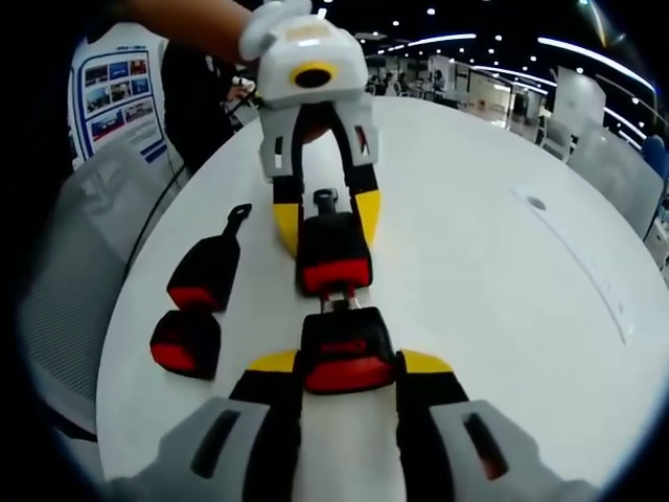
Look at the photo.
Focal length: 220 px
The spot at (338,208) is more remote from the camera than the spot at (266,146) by 9 cm.
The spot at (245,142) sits 52 cm from the camera.
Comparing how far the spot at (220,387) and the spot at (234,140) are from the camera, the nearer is the spot at (220,387).
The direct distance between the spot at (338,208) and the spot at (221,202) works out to 18 cm.
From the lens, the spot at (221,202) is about 28 cm away.
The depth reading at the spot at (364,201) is 17 cm.
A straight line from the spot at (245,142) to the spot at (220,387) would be 61 cm long.
